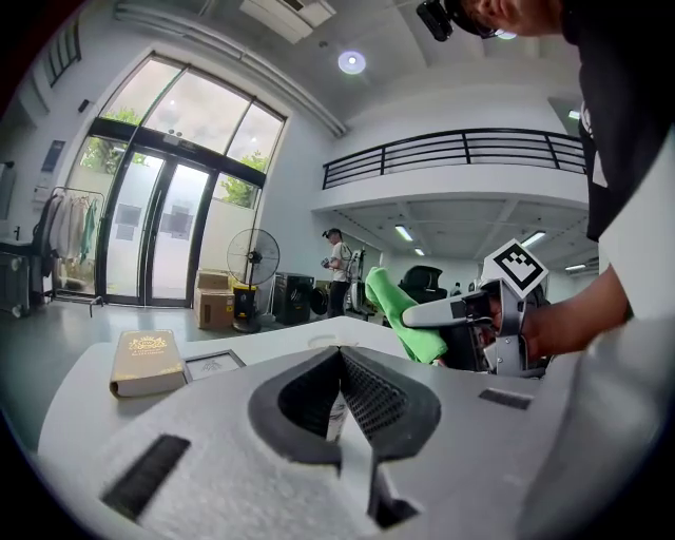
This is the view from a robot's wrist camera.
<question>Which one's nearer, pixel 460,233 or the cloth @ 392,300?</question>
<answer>the cloth @ 392,300</answer>
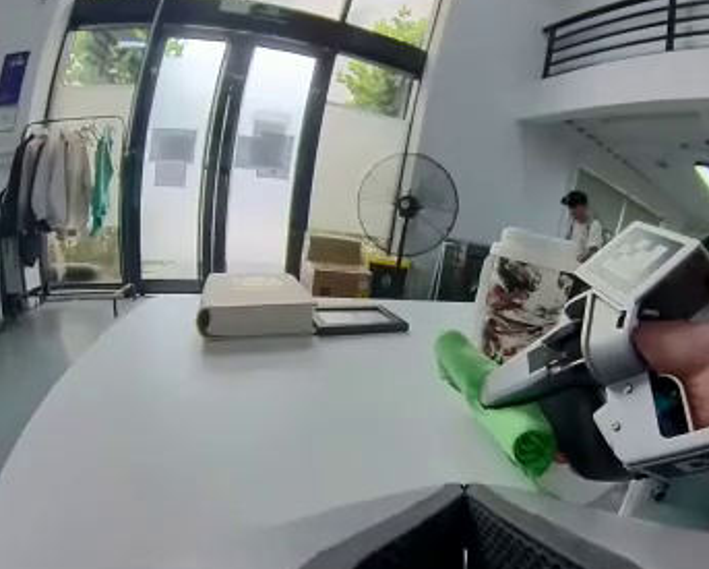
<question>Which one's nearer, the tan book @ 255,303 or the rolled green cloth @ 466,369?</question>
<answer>the rolled green cloth</answer>
